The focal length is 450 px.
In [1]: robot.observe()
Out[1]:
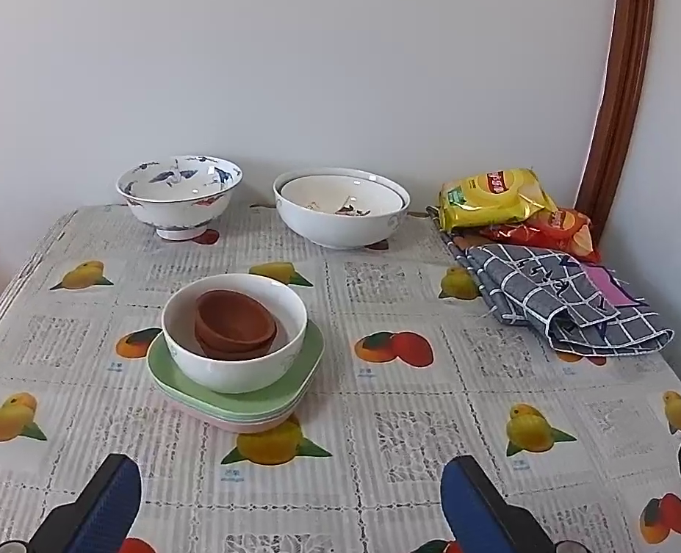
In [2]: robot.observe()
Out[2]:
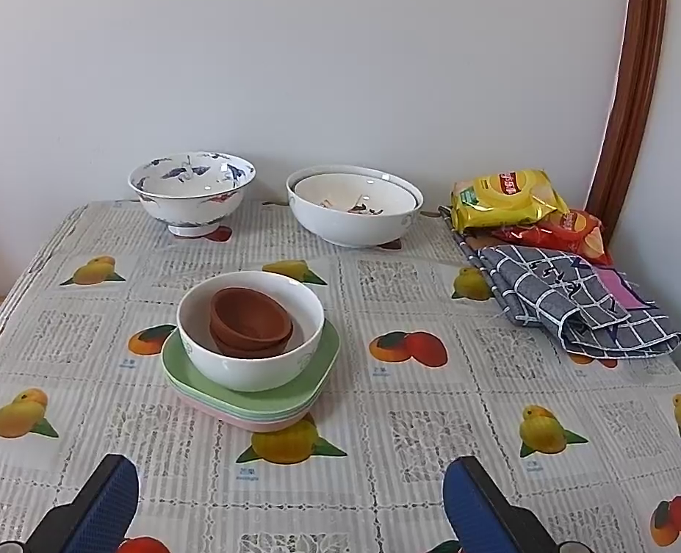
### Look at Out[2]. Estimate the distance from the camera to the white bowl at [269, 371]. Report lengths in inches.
13.1 inches.

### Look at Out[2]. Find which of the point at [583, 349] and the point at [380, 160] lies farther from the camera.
The point at [380, 160].

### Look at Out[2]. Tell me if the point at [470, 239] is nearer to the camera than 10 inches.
No.

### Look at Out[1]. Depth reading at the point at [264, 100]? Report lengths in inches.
26.5 inches.

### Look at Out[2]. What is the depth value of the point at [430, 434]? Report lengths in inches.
14.6 inches.

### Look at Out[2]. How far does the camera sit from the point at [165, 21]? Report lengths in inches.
22.8 inches.

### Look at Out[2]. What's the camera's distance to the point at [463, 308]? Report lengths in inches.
21.2 inches.

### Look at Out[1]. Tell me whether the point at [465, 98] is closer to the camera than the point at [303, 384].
No.

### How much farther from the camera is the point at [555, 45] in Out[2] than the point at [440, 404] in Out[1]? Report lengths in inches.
10.2 inches.

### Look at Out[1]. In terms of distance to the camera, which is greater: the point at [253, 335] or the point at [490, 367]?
The point at [490, 367].

